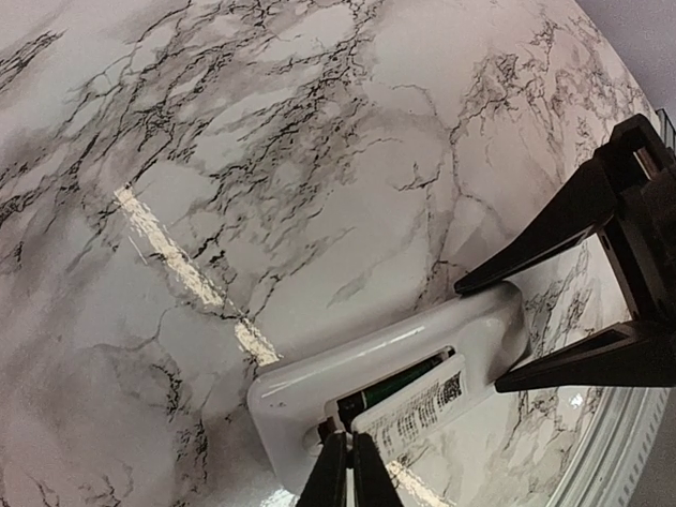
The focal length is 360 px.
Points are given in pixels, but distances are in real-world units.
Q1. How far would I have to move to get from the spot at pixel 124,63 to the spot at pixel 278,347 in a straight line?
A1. around 14.7 centimetres

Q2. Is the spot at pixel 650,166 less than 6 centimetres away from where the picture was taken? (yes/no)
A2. no

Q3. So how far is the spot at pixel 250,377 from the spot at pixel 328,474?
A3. around 6.6 centimetres

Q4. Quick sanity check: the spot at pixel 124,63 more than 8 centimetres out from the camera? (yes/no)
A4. yes

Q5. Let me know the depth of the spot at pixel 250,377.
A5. around 12.8 centimetres

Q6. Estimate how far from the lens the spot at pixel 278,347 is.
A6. around 13.4 centimetres

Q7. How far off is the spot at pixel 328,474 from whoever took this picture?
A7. around 6.9 centimetres

